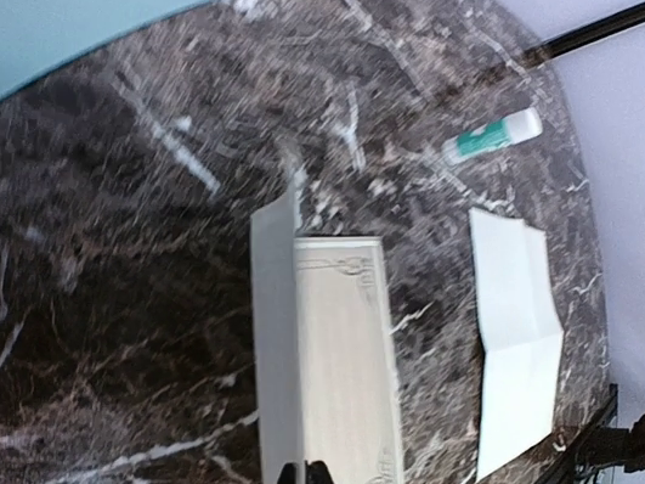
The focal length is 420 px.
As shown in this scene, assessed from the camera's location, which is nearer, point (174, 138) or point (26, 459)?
point (26, 459)

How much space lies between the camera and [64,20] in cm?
17.4

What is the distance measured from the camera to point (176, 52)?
21.6 cm

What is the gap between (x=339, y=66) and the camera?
297mm

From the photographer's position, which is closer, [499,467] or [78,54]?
[78,54]

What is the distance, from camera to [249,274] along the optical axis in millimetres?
222

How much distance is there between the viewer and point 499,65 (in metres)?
0.503

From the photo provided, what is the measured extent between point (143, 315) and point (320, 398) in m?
0.114

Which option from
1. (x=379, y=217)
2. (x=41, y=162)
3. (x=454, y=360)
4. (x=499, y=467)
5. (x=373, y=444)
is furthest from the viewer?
(x=499, y=467)

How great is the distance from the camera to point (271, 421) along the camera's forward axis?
8.08 inches

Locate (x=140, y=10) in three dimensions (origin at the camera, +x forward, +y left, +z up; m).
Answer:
(0.203, 0.104, 0.137)

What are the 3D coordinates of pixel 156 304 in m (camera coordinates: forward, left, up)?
(0.188, 0.080, -0.030)

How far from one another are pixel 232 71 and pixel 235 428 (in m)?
0.206

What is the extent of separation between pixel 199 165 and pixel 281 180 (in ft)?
0.170

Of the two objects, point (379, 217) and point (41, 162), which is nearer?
point (41, 162)

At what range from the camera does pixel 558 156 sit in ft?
1.914

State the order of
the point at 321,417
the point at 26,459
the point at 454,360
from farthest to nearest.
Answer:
the point at 454,360
the point at 321,417
the point at 26,459

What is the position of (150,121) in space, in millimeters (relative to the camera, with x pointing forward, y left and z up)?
(200, 90, 64)

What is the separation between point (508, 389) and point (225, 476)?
0.294 metres

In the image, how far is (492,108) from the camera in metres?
0.452

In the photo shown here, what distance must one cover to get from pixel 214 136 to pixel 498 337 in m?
0.305

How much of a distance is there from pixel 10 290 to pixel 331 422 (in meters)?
0.191

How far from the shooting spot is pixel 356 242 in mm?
275
